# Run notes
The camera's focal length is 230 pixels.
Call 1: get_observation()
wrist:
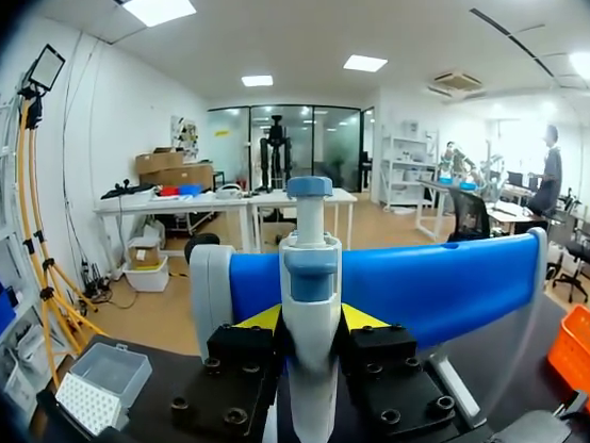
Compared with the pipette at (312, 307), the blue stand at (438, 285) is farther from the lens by 0.03 metres.
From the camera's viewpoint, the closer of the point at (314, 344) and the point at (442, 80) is the point at (314, 344).
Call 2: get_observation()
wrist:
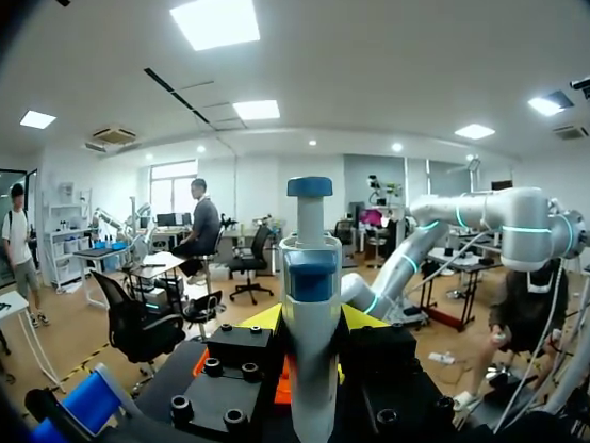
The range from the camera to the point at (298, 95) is 2.53 metres.
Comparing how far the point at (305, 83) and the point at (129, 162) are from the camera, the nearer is the point at (305, 83).
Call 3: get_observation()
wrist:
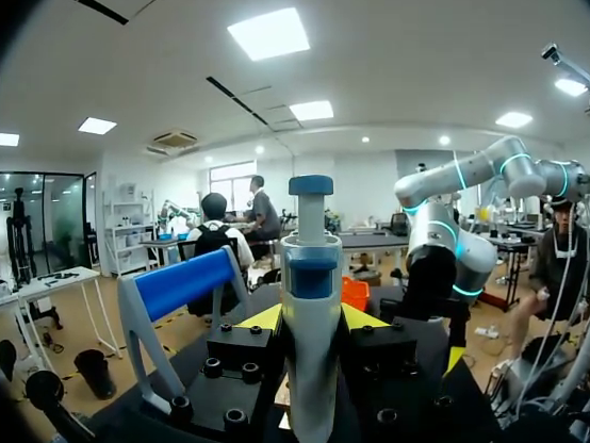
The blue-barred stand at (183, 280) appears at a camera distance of 0.34 metres.
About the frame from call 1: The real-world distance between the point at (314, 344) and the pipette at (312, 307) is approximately 0.02 metres.
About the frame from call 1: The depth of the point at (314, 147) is 5.42 metres.
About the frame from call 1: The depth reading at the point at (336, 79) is 3.84 metres.
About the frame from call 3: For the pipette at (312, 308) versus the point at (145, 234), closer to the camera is the pipette at (312, 308).
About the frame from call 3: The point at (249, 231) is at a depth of 2.85 metres.
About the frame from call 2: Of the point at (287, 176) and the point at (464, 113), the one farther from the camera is the point at (287, 176).
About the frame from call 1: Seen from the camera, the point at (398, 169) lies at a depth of 4.06 metres.
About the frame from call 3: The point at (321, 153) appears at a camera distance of 5.52 metres.
